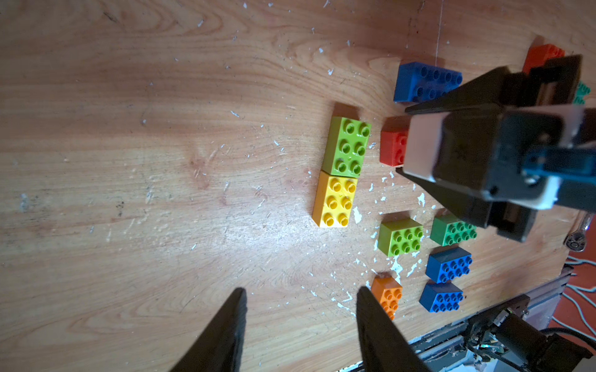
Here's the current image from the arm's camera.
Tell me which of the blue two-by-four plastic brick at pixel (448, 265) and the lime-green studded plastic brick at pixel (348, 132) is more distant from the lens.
The blue two-by-four plastic brick

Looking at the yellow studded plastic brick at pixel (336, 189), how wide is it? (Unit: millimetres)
37 millimeters

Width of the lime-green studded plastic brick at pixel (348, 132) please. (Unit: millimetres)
36 millimeters

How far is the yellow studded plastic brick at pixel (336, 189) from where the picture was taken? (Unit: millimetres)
194 millimeters

